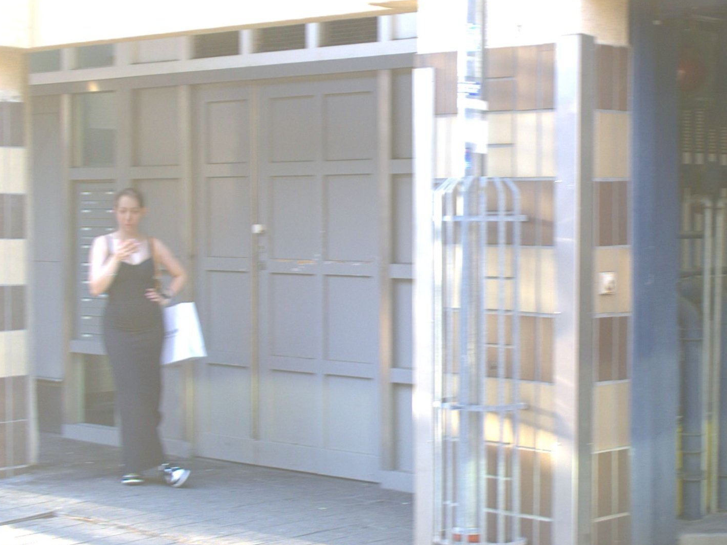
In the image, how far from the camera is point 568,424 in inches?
252

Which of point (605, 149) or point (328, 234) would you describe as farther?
point (328, 234)

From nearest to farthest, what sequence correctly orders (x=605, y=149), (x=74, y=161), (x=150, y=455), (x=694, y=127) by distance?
(x=605, y=149), (x=694, y=127), (x=150, y=455), (x=74, y=161)

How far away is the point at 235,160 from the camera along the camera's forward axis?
9914 mm

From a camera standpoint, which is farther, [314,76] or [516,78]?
[314,76]

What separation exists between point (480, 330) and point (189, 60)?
417 cm

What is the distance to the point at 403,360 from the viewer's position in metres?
8.96

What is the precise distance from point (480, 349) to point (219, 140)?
12.8ft

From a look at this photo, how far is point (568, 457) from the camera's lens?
21.2ft

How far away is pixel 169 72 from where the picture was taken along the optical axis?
1026 centimetres

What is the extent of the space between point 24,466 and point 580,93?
430 centimetres

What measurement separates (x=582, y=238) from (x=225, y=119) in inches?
159

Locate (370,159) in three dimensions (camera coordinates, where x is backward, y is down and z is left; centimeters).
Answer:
(-919, -59, -3)

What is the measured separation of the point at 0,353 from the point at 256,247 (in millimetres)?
1555

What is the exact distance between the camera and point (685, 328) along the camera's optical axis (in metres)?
6.88

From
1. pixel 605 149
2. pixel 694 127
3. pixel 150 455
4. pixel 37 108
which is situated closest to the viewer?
pixel 605 149

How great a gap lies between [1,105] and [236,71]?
1.35 meters

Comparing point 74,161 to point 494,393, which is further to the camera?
point 74,161

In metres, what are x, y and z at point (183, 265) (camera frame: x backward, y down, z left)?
(-9.40, -0.04, 0.97)

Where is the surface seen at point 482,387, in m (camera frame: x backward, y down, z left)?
(-6.49, 0.42, -0.44)

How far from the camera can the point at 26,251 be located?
9.39 meters

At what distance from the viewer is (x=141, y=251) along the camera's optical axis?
29.6 feet

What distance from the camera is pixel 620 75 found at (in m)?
6.48
